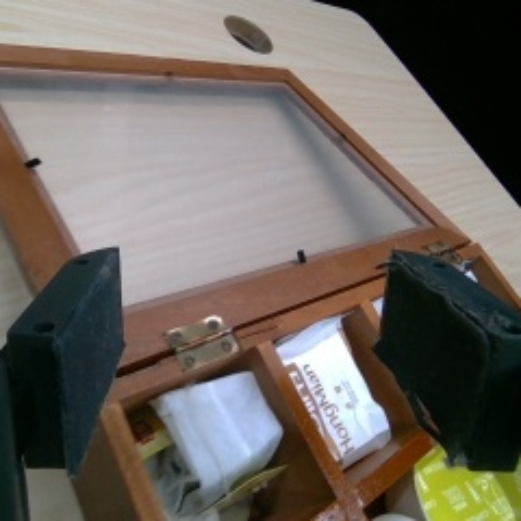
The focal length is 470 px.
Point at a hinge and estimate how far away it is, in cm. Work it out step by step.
Position in the image: (202, 341)
Edges: (196, 323), (208, 361)
Apparent size = √((208 - 196)² + (361 - 323)²) = 40 px
Physical size ≈ 1.4 cm
Depth = focal length × physical size / apparent size = 470 × 1.4 / 40 = 16.4 cm
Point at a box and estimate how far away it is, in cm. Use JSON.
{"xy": [187, 161], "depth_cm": 28.6}
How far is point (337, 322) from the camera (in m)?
0.210
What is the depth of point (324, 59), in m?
0.464
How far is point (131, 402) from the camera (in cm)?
14.3
